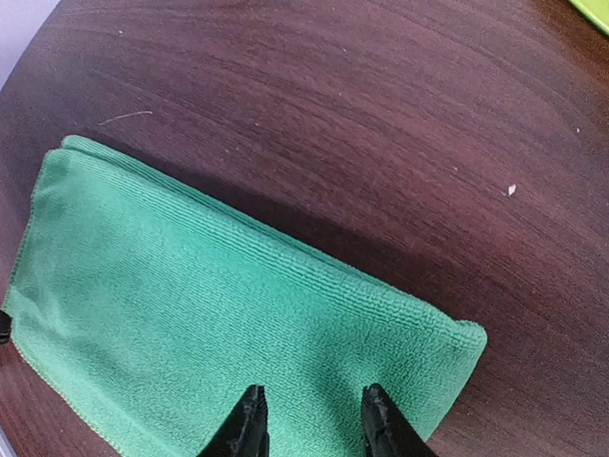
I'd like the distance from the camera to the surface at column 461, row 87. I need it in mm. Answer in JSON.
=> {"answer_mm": 133}
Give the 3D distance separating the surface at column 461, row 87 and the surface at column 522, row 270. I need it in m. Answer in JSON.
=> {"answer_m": 0.089}
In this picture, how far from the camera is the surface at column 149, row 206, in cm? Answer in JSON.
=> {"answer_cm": 13.9}
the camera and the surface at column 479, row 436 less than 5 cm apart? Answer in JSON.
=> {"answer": false}
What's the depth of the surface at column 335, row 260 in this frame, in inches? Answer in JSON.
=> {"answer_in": 4.9}
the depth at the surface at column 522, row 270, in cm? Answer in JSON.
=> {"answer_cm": 11.3}
